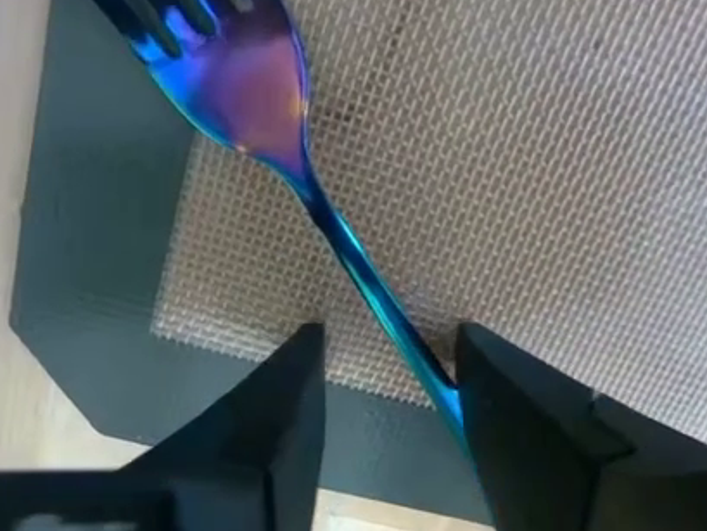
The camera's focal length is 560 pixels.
Operator: I need to know: is the surface at (x=78, y=206) over 0.059 m from the camera?
Robot: Yes.
Operator: Give the pixel coordinates of an iridescent blue-purple fork. Write can't see it for anything that's not in the picture.
Robot: (x=260, y=78)
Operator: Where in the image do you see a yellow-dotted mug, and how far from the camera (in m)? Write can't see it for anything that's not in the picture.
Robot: can't see it
Operator: Point to the woven mat, then give the depth in m. Write can't see it for anything that's not in the picture.
Robot: (x=630, y=156), 0.096 m
